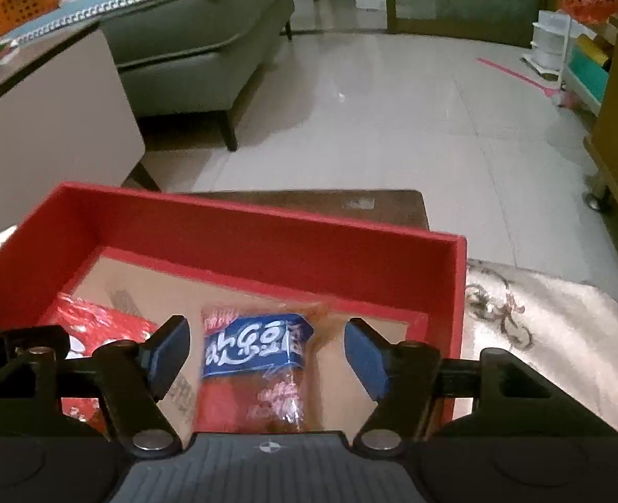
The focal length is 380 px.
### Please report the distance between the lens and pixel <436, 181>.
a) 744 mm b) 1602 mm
a

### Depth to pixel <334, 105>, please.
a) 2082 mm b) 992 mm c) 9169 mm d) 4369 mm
b

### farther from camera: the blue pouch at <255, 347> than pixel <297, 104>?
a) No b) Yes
a

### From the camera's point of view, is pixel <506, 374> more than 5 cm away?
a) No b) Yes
b

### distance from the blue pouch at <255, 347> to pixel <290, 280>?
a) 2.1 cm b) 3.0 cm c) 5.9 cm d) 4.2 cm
c

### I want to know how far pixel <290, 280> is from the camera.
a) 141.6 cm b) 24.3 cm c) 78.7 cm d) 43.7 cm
b

